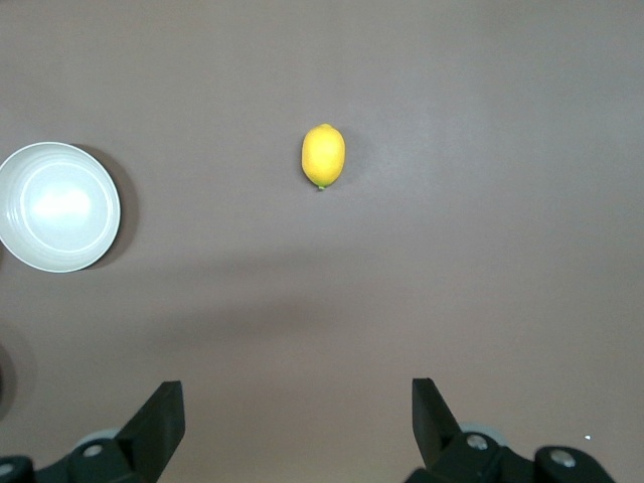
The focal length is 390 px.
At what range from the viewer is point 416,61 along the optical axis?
0.587m

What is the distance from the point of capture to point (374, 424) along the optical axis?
0.649m

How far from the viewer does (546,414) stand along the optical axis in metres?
0.643

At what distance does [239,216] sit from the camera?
61.6cm

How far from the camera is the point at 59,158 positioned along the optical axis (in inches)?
23.65

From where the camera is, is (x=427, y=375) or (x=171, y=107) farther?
(x=427, y=375)

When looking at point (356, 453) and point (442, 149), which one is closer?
point (442, 149)

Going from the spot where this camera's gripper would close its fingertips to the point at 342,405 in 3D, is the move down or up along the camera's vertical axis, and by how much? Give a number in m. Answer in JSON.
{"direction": "down", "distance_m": 0.210}

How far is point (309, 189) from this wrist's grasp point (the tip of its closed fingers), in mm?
469

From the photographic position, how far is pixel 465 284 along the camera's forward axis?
62.2cm

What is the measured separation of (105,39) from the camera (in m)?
0.590

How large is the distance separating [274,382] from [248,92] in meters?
0.467

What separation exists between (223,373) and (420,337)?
0.328 m

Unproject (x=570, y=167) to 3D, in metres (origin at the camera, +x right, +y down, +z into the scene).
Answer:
(0.382, -0.118, 0.600)

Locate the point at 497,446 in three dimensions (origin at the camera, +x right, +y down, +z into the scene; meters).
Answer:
(0.046, 0.054, 0.103)

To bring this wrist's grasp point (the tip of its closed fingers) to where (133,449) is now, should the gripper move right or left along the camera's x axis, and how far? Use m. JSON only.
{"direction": "left", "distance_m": 0.045}

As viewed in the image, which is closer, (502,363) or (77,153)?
(77,153)

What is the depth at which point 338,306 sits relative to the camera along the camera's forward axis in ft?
2.062

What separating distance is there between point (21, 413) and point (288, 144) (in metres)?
0.638

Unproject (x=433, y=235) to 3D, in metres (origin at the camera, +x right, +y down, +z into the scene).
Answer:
(0.172, -0.011, 0.614)

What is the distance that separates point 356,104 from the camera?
0.595 m

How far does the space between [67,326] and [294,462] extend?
1.448 ft

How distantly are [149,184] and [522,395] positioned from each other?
2.288ft

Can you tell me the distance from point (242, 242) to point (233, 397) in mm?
262

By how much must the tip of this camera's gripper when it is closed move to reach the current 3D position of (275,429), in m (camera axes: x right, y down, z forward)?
(-0.072, 0.253, 0.488)
